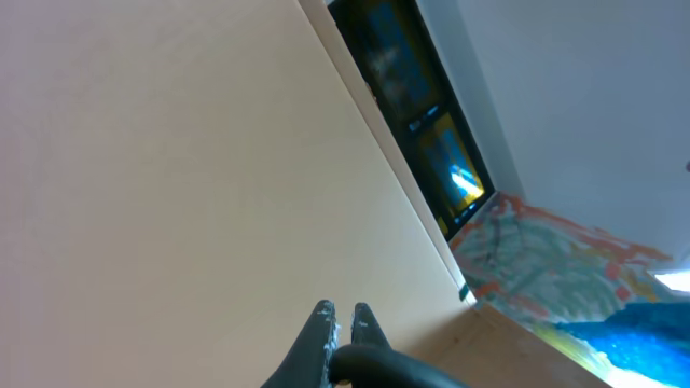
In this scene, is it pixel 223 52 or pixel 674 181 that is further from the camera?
pixel 674 181

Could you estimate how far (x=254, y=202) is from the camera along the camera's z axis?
0.559 m

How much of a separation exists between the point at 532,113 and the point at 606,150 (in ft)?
1.639

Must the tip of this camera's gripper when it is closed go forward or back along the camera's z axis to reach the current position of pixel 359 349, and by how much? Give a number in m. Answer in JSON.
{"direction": "back", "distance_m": 0.030}

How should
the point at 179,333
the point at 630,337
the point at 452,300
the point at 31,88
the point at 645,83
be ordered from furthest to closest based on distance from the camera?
1. the point at 630,337
2. the point at 645,83
3. the point at 452,300
4. the point at 179,333
5. the point at 31,88

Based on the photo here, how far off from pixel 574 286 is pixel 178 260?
9.359 feet

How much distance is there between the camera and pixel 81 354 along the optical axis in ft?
1.630

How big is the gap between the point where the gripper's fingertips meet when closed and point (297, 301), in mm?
612

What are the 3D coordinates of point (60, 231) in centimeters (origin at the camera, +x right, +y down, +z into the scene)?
(-35.5, 4.5, 43.1)

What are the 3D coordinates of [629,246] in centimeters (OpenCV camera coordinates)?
(205.5, 37.3, 250.5)

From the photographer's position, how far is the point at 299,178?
587mm

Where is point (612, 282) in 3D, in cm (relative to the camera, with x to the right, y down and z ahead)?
(187.3, 61.8, 242.2)

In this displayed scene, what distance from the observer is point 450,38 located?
8.034ft

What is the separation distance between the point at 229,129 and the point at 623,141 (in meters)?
2.385

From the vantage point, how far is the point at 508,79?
2.328 meters

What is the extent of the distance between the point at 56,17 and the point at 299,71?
28.5 cm

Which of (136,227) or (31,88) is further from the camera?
(136,227)

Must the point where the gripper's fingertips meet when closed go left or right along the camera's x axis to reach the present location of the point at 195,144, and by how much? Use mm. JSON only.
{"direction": "left", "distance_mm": 206}

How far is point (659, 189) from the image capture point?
82.22 inches

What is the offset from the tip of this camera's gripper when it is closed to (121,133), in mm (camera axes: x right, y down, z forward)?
(-277, -110, 334)

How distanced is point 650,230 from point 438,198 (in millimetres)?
1497

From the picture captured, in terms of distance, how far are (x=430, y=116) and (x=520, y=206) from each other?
1194 mm

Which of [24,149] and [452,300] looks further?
[452,300]

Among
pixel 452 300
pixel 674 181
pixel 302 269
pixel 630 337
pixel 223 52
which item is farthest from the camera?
pixel 630 337

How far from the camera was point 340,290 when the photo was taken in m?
0.725

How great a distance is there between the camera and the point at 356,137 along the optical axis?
62.3 centimetres

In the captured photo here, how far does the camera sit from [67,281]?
45.5cm
